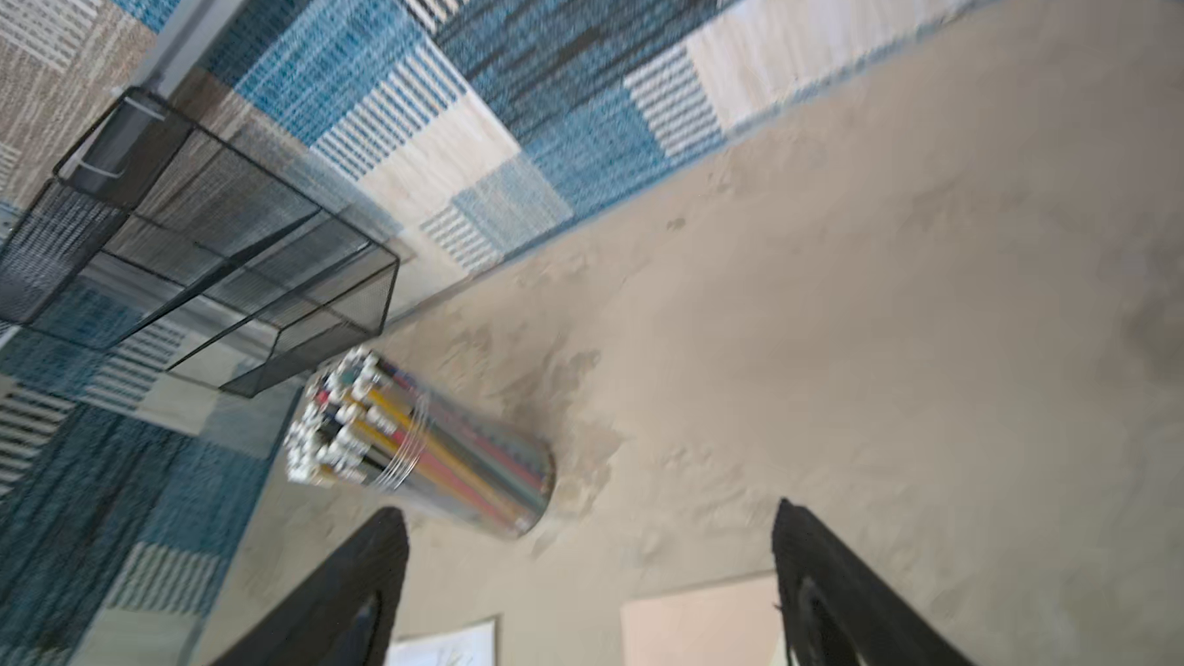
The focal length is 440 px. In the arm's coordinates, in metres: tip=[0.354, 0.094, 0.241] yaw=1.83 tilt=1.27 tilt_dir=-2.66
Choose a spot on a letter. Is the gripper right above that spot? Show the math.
Letter: pixel (446, 652)
Spot straight below the gripper: (834, 641)
Gap right in the picture ≈ -0.296 m
Gap up in the picture ≈ 0.009 m (measured parallel to the ground, though from here the point appears below the landing spot)
Picture right, in the arm's axes = (cos(yaw), sin(yaw)) = (cos(1.83), sin(1.83)) = (-0.256, 0.967)
Picture up, in the arm's axes = (-sin(yaw), cos(yaw)) = (-0.967, -0.256)
Move = gap right × picture right + gap up × picture up = -0.296 × (-0.256, 0.967) + 0.009 × (-0.967, -0.256) = (0.067, -0.289) m
Goal = tip + move = (0.354, 0.094) + (0.067, -0.289) = (0.421, -0.195) m
Distance to move = √(0.067² + (-0.289)²) = 0.297 m
Lined up (within 0.02 m)? 0.297 ≥ 0.02, so no
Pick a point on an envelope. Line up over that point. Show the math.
Envelope: pixel (698, 639)
Spot straight below the gripper: (834, 641)
Gap right in the picture ≈ -0.076 m
Gap up in the picture ≈ 0.005 m
Picture right, in the arm's axes = (cos(yaw), sin(yaw)) = (cos(1.83), sin(1.83)) = (-0.256, 0.967)
Picture up, in the arm's axes = (-sin(yaw), cos(yaw)) = (-0.967, -0.256)
Move = gap right × picture right + gap up × picture up = -0.076 × (-0.256, 0.967) + 0.005 × (-0.967, -0.256) = (0.015, -0.075) m
Goal = tip + move = (0.354, 0.094) + (0.015, -0.075) = (0.369, 0.019) m
Distance to move = √(0.015² + (-0.075)²) = 0.076 m
Already lined up (within 0.02 m)? 0.076 ≥ 0.02, so no
